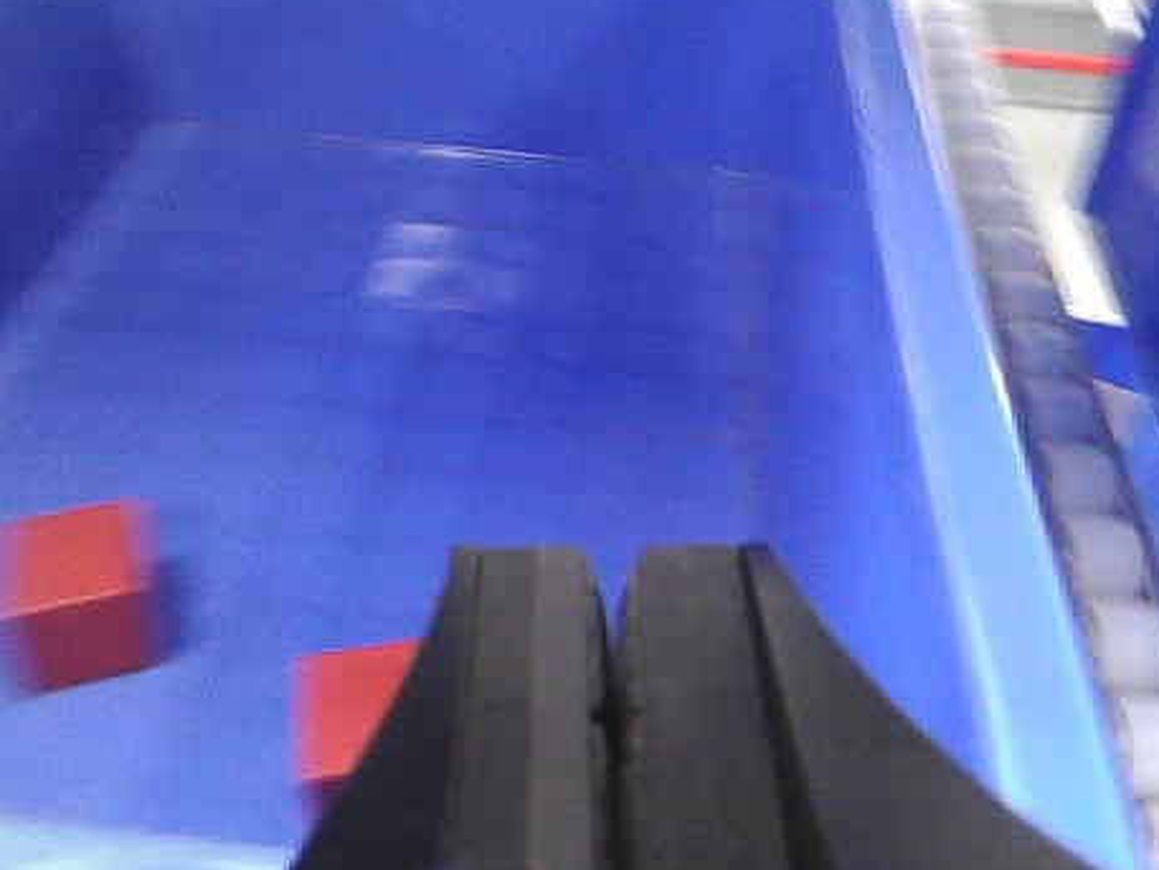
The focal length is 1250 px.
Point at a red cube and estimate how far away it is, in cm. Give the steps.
Position in the image: (67, 610)
Edges: (64, 511), (73, 683)
Size in the image = sqrt((73 - 64)^2 + (683 - 511)^2) = 172 px
Actual size ≈ 4.8 cm
Depth = focal length * actual size / size in the image = 1250 * 4.8 / 172 = 34.9 cm
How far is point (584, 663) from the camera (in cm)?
9.3
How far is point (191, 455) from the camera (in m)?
0.43
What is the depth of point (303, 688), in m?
0.33
